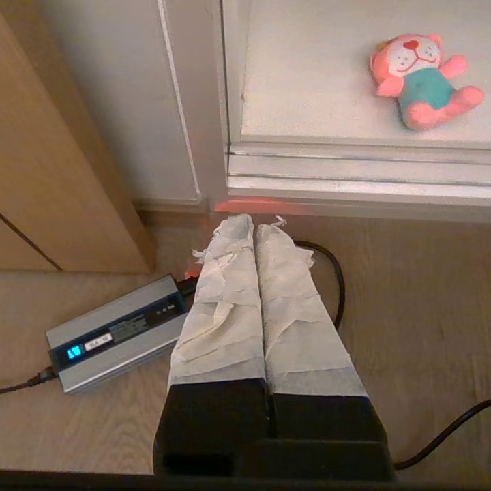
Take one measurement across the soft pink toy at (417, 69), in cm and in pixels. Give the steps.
Actual size ≈ 16.1 cm
Edges: (399, 35), (445, 122)
Size in the image = √((445 - 399)² + (122 - 35)²) = 98 px
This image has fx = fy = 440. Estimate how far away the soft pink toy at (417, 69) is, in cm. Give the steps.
Distance = focal length · actual size / size in the image = 440 · 16.1 / 98 = 72.3 cm
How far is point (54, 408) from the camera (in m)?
0.673
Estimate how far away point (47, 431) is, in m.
0.661
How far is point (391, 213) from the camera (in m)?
0.739
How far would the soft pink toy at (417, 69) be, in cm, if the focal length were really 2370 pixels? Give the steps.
Distance = focal length · actual size / size in the image = 2370 · 16.1 / 98 = 389.4 cm
